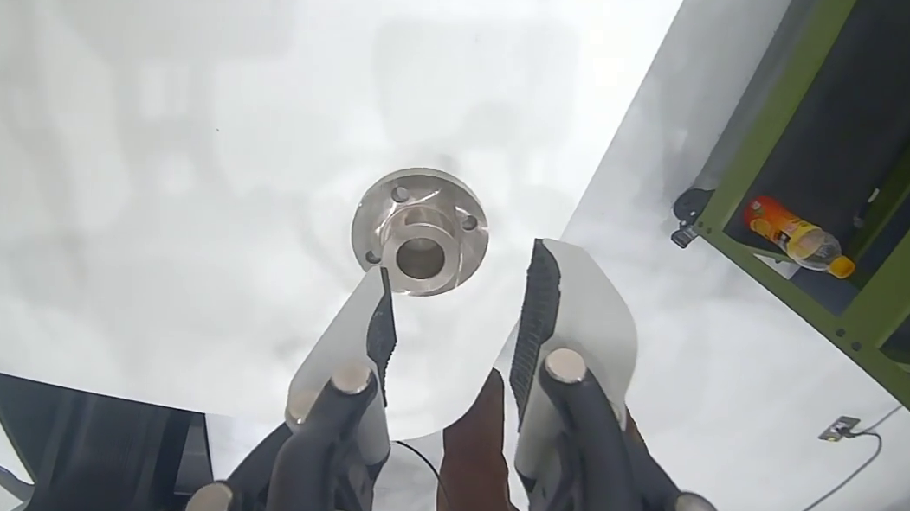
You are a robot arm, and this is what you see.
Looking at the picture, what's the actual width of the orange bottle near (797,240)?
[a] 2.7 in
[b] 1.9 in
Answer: [a]
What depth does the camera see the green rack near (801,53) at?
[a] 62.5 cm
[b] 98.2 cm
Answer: [a]
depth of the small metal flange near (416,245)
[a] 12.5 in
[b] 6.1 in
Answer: [b]
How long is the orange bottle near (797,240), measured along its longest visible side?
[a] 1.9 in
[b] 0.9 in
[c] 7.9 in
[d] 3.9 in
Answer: [c]
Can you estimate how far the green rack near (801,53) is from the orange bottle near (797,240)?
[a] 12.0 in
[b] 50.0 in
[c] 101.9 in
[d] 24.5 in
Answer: [a]
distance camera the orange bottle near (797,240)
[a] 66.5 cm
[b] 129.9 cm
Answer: [a]
